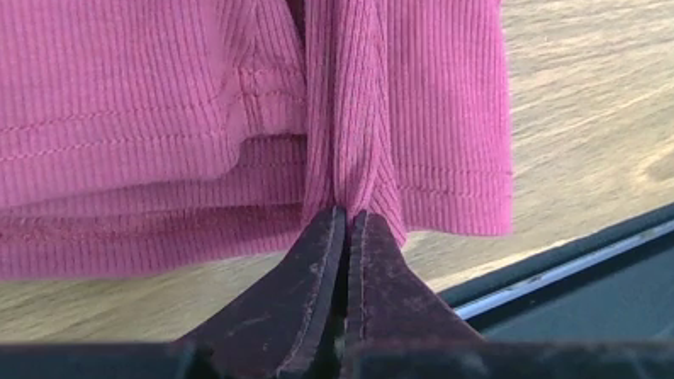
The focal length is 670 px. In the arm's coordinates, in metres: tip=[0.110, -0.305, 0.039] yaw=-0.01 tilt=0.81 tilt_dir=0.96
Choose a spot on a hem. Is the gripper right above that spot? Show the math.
Hem: at (85, 145)
Where the gripper would land: (301, 194)
Offset right in the picture ≈ -0.051 m
Offset up in the picture ≈ 0.021 m
Picture right, in the arm's axes = (cos(yaw), sin(yaw)) = (cos(-0.01), sin(-0.01)) = (1.000, -0.010)
Picture up, in the arm's axes = (-sin(yaw), cos(yaw)) = (0.010, 1.000)
Move = offset right * picture right + offset up * picture up = -0.051 * (1.000, -0.010) + 0.021 * (0.010, 1.000) = (-0.051, 0.022) m
Goal = tip + move = (0.110, -0.305) + (-0.051, 0.022) = (0.059, -0.283) m
Length of the move = sqrt((-0.051)^2 + 0.022^2) = 0.056 m
Lined up (within 0.02 m)? 0.056 >= 0.02, so no
